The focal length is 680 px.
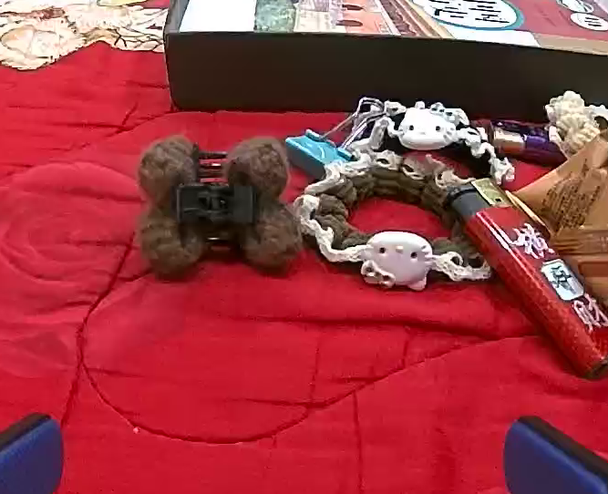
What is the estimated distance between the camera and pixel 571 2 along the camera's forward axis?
47.6cm

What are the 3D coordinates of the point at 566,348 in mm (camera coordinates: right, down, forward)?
(86, 33, 209)

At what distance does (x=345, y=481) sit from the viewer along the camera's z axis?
176 millimetres

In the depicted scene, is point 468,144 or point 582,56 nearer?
point 468,144

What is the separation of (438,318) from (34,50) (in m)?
0.30

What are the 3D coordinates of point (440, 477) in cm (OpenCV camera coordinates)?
(3.8, 6.3, 17.8)

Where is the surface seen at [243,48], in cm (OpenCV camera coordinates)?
(-2.7, -9.2, 30.6)

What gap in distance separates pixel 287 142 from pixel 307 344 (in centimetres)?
10.6

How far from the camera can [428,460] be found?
0.599 ft

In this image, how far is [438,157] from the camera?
271mm

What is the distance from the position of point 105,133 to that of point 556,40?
291mm

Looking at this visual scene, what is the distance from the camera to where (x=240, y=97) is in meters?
0.32

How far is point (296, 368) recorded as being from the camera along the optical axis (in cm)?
20.6

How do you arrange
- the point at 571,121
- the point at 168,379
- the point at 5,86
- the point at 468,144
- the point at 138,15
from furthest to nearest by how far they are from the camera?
the point at 138,15
the point at 5,86
the point at 571,121
the point at 468,144
the point at 168,379

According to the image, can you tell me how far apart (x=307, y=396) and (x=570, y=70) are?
220 millimetres

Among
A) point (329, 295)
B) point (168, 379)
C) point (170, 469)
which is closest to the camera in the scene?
point (170, 469)

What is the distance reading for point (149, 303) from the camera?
224 millimetres

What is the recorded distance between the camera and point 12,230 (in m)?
0.25

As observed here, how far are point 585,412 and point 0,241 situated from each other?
0.712 ft

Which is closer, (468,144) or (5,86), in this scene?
(468,144)

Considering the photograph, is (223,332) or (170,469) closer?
(170,469)

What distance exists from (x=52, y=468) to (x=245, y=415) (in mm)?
75

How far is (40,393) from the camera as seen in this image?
19.2 cm
